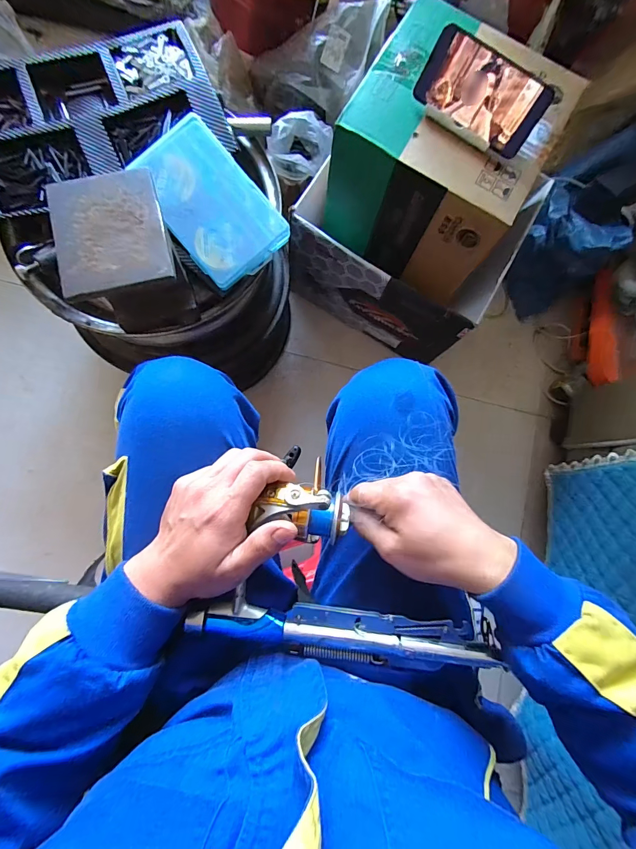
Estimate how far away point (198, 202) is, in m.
0.449
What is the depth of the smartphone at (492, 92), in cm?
46.8
